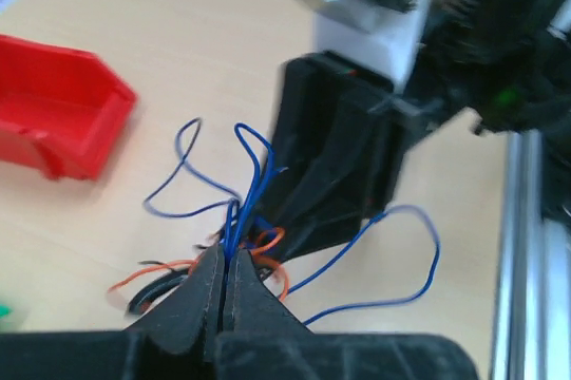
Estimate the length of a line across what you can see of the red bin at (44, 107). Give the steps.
True size ~ 12.7 cm
Edge pixels: (8, 161), (35, 43)
Apparent size = sqrt((35 - 8)**2 + (161 - 43)**2) = 121 px
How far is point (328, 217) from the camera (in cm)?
24.1
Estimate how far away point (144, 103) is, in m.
0.502
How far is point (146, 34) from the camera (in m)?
0.569
